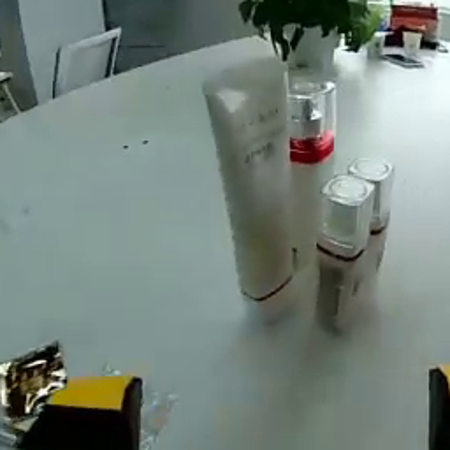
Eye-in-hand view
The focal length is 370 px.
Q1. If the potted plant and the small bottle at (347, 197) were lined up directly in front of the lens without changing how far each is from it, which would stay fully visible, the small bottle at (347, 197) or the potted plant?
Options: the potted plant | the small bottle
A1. the small bottle

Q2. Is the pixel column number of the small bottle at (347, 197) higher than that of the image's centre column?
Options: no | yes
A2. yes

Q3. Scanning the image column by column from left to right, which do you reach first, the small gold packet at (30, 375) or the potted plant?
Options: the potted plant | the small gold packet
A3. the small gold packet

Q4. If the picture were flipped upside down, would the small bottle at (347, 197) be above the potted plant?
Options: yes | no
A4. yes

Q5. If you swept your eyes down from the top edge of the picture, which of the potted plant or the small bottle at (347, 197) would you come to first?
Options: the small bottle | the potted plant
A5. the potted plant

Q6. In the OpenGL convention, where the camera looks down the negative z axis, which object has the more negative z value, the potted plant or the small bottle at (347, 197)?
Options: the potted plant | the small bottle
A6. the potted plant

